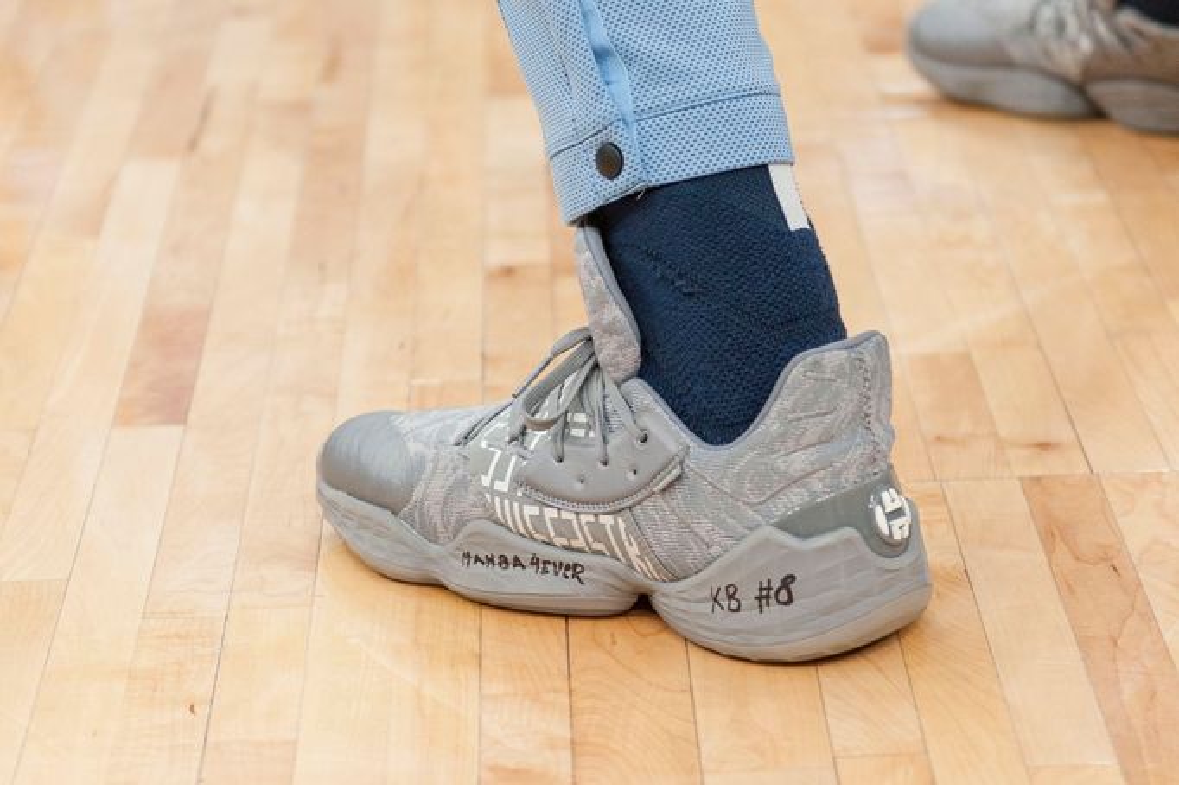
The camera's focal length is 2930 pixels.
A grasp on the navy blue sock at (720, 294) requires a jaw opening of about 0.10 metres.
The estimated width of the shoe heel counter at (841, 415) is 0.08 metres.
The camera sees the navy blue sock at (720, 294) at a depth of 1.49 metres.
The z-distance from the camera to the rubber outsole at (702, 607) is 1.52 metres.
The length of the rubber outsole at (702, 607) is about 0.30 metres.
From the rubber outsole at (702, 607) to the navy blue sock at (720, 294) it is 0.17 metres.
